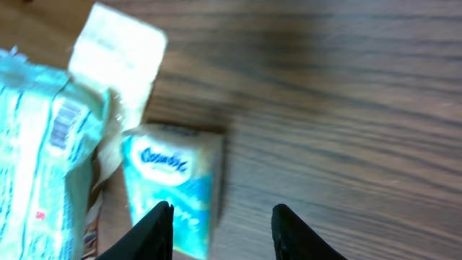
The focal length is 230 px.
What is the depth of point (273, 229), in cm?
9.3
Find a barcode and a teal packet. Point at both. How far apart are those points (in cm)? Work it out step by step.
Barcode: at (69, 111), depth ≈ 12.0 cm
Teal packet: at (172, 154), depth ≈ 12.0 cm
Offset across the image ≈ 5.8 cm
Depth offset = 12.0 - 12.0 = 0.0 cm
Straight-line distance = sqrt(offset across the image^2 + depth offset^2) = sqrt(5.8^2 + 0.0^2) = 5.8 cm
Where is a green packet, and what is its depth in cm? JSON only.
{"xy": [53, 113], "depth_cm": 11.9}
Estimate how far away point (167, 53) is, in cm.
13.0
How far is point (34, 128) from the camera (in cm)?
11.9
